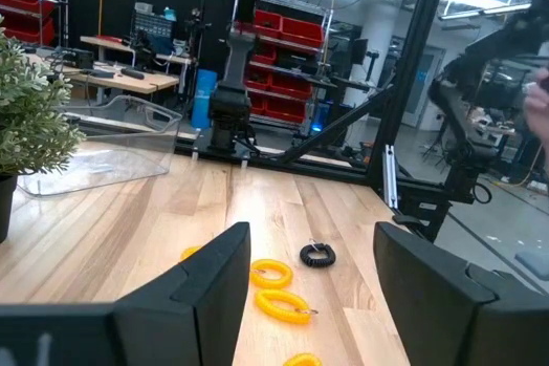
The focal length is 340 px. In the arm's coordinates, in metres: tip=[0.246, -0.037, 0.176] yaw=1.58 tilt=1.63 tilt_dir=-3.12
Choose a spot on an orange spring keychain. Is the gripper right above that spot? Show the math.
Orange spring keychain: pixel (267, 264)
Where the gripper would land: below the picture
Gap right in the picture: about 0.010 m
Gap up in the picture: about 0.275 m
Picture right, in the arm's axes = (cos(yaw), sin(yaw)) = (cos(1.58), sin(1.58)) = (-0.009, 1.000)
Picture up, in the arm's axes = (-sin(yaw), cos(yaw)) = (-1.000, -0.009)
Move = gap right * picture right + gap up * picture up = 0.010 * (-0.009, 1.000) + 0.275 * (-1.000, -0.009) = (-0.275, 0.008) m
Goal = tip + move = (0.246, -0.037) + (-0.275, 0.008) = (-0.029, -0.029) m
Distance to move = sqrt((-0.275)^2 + 0.008^2) = 0.275 m
Lined up (within 0.02 m)? 0.275 >= 0.02, so no
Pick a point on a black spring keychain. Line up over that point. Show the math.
Black spring keychain: pixel (316, 246)
Where the gripper would land: below the picture
Gap right in the picture: about 0.076 m
Gap up in the picture: about 0.334 m
Picture right, in the arm's axes = (cos(yaw), sin(yaw)) = (cos(1.58), sin(1.58)) = (-0.009, 1.000)
Picture up, in the arm's axes = (-sin(yaw), cos(yaw)) = (-1.000, -0.009)
Move = gap right * picture right + gap up * picture up = 0.076 * (-0.009, 1.000) + 0.334 * (-1.000, -0.009) = (-0.335, 0.073) m
Goal = tip + move = (0.246, -0.037) + (-0.335, 0.073) = (-0.089, 0.036) m
Distance to move = sqrt((-0.335)^2 + 0.073^2) = 0.343 m
Lined up before moving (within 0.02 m)? 0.343 >= 0.02, so no
